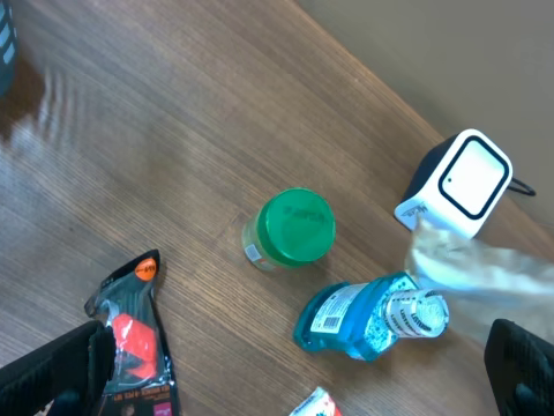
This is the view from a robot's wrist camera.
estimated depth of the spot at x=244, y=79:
443 mm
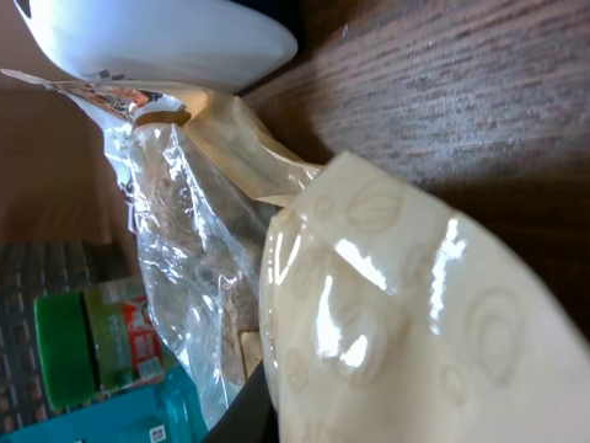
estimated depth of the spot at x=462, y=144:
74 mm
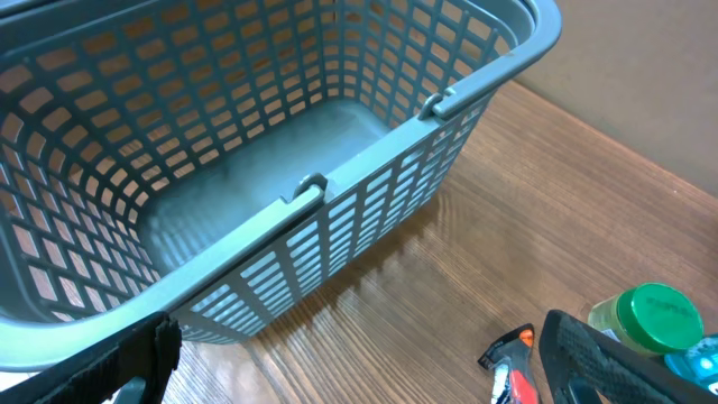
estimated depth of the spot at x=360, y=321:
431 mm
